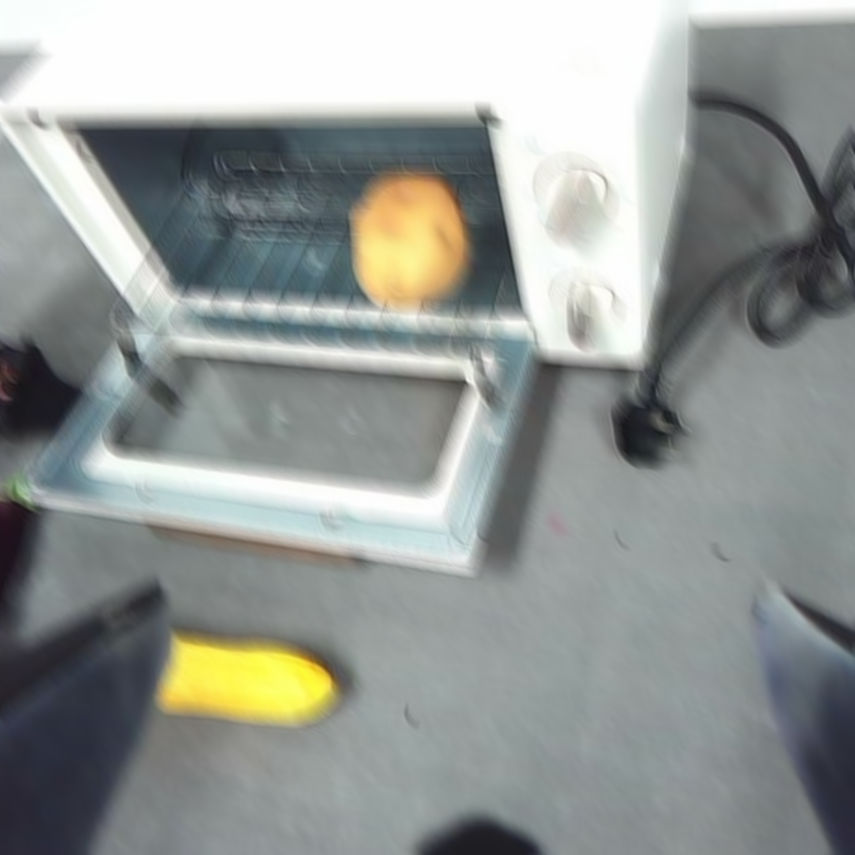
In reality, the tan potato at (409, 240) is 64 millimeters wide.
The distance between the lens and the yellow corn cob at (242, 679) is 424 millimeters.
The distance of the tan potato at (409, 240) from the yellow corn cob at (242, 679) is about 243 millimeters.
